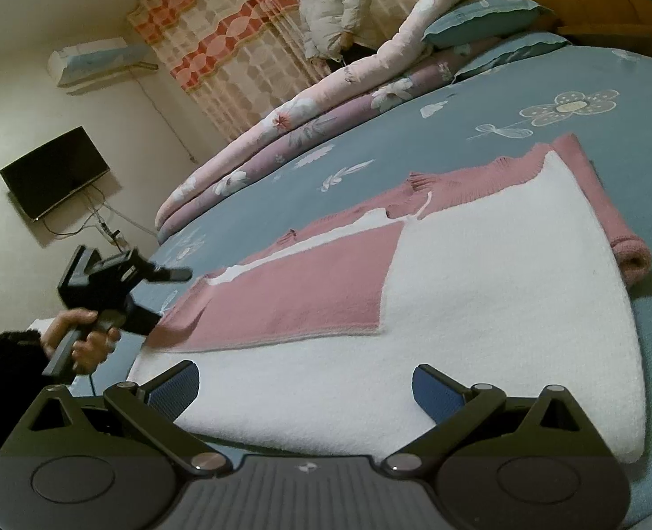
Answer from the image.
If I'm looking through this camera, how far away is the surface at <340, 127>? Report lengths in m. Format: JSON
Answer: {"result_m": 1.091}
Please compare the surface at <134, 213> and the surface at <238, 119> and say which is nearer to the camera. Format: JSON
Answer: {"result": "surface at <134, 213>"}
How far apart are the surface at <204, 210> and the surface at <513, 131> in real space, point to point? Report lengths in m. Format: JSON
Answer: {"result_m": 1.378}
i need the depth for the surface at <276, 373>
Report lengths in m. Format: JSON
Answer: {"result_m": 0.210}
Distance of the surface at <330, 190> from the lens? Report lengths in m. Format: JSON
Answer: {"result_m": 0.552}
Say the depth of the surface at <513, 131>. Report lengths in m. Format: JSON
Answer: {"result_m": 0.350}
